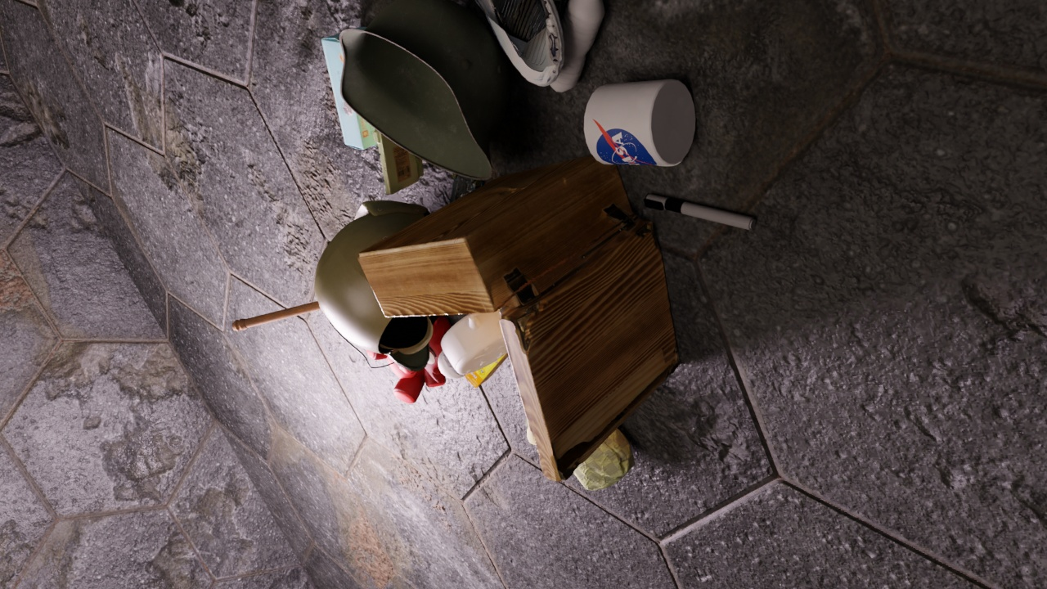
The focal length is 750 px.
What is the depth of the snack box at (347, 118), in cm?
117.1
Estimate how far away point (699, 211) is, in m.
0.89
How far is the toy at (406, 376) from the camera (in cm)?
140.5
